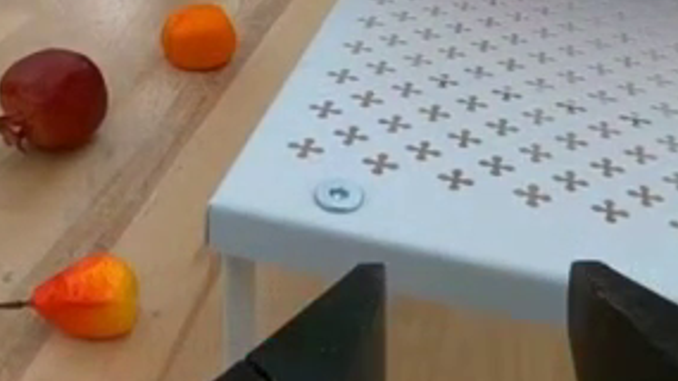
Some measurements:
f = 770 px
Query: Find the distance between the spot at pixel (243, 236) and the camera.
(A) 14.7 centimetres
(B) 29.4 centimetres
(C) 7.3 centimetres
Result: A
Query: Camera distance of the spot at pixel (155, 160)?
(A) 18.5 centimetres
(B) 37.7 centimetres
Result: B
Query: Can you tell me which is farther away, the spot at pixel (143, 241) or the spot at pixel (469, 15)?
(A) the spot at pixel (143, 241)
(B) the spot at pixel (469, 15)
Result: A
